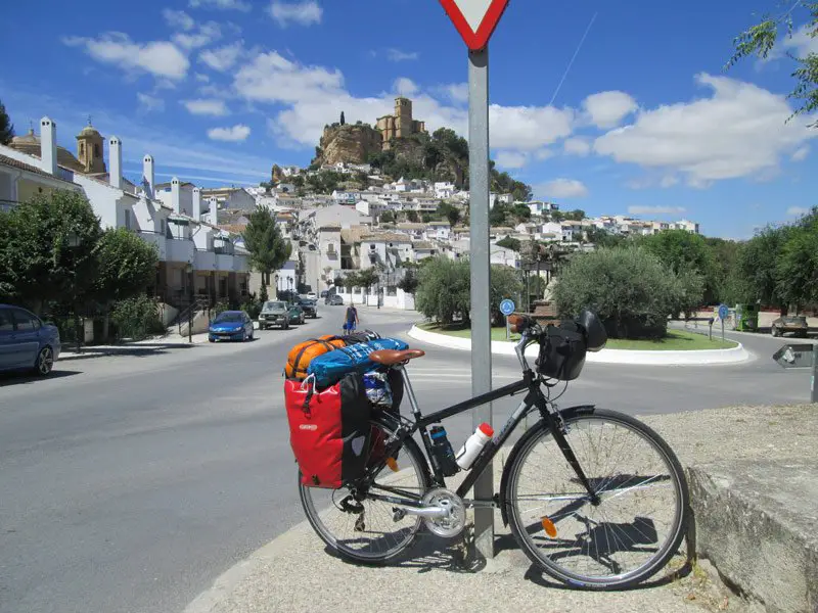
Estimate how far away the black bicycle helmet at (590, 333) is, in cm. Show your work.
Edges: (584, 310), (600, 350)
Physical size ~ 24.2 cm
Size in pixels = sqrt((600 - 584)**2 + (350 - 310)**2) = 43 px
Focal length ~ 670 px
Depth = focal length * physical size / size in pixels = 670 * 24.2 / 43 = 377.1 cm
